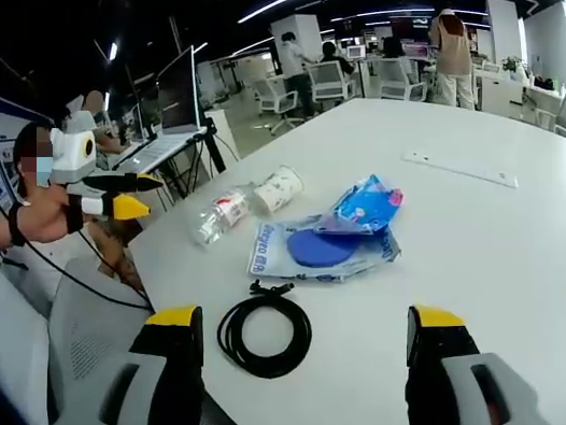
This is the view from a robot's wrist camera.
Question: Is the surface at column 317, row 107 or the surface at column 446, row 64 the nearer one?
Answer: surface at column 446, row 64

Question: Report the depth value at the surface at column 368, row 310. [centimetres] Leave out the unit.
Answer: 23.3

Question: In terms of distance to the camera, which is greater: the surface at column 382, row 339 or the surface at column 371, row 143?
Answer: surface at column 371, row 143

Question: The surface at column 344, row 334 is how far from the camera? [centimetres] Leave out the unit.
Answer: 21.9

